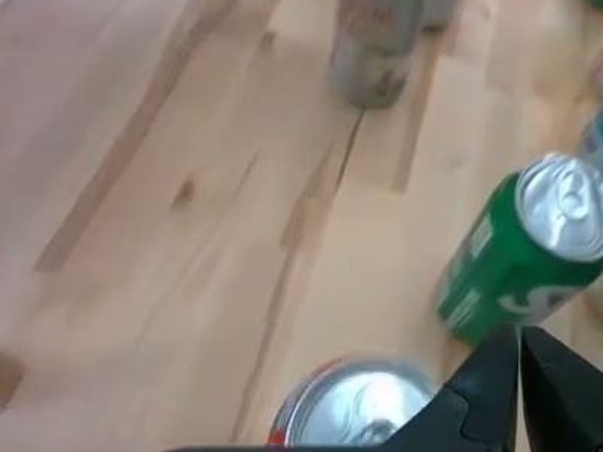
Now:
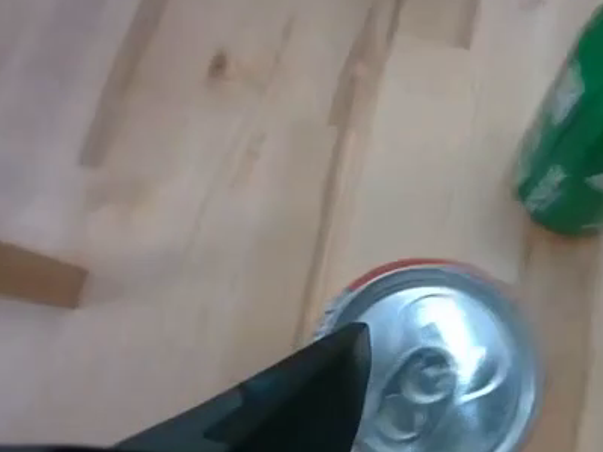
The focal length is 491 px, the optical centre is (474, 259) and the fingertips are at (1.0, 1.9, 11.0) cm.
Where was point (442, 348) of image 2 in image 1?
[386, 419]
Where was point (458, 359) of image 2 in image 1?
[396, 424]
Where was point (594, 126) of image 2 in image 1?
[501, 261]
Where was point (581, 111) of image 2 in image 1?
[491, 249]
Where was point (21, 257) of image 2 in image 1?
out of view
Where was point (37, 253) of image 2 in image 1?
out of view
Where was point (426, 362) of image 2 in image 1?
[375, 427]
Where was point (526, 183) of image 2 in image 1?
[449, 302]
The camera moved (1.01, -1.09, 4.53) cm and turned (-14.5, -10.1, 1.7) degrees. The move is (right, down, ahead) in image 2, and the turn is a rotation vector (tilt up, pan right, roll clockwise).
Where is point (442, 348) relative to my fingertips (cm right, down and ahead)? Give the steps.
Match in image 1: (386, 419)
Lens distortion: small
Without the rotation = (386, 419) rotated by (14.5, 10.1, -1.7) degrees = (479, 289)
Disparity in y = 289 − 348 = -59 px
Pixels from centre = 289 − 259 = 30 px
Depth = (focal length × move down − pixels from centre × move ahead) / disparity = (491 × (-1.09) − 30 × 4.53) / (-59) = (-535.19 − 135.9) / (-59) = -671.09 / (-59) = 11.4 cm
Right of the camera = (x − centre x) × depth / focal length = (442 − 474) × 11.4 / 491 = -0.7 cm
Down from the camera = (y − centre y) × depth / focal length = (348 − 259) × 11.4 / 491 = 2.1 cm
Offset = (right, down, depth) − fingertips = (-0.7, 2.1, 11.4) − (1.0, 1.9, 11.0) = (-1.7, 0.2, 0.4) cm
If I closed now, would that point be between the fingertips? yes
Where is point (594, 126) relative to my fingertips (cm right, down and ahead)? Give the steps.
Match in image 1: (501, 261)
Lens distortion: small
Without the rotation = (501, 261) rotated by (14.5, 10.1, -1.7) degrees = (591, 130)
Disparity in y = 130 − 126 = 4 px, too small to triangulate
Depth by eye ≈ 16.3 cm
Right of the camera = (x − centre x) × depth / focal length = (594 − 474) × 16.3 / 491 = 4.0 cm
Down from the camera = (y − centre y) × depth / focal length = (126 − 259) × 16.3 / 491 = -4.4 cm
Offset = (right, down, depth) − fingertips = (4.0, -4.4, 16.3) − (1.0, 1.9, 11.0) = (3.0, -6.3, 5.3) cm
If I closed now, would that point be between the fingertips? no
